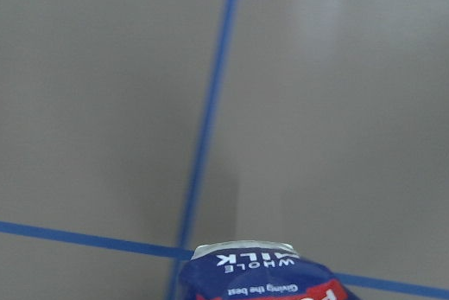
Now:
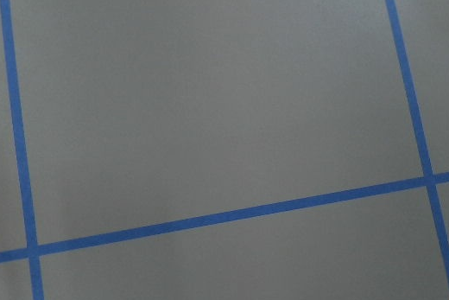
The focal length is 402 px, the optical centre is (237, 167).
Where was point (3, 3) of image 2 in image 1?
out of view
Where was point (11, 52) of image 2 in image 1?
out of view
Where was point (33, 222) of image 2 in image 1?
out of view
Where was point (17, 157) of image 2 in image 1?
out of view
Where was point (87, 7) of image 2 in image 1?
out of view
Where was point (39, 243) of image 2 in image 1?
out of view
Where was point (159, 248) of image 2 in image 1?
out of view
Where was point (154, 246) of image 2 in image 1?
out of view
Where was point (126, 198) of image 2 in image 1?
out of view
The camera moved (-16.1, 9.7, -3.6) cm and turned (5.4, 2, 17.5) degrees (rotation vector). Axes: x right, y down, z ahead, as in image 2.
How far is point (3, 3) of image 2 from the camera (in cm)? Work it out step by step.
Match in image 1: out of view, so can't triangulate
Estimated depth ≈ 40.7 cm
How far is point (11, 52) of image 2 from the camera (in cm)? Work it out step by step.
Match in image 1: out of view, so can't triangulate
Estimated depth ≈ 40.2 cm
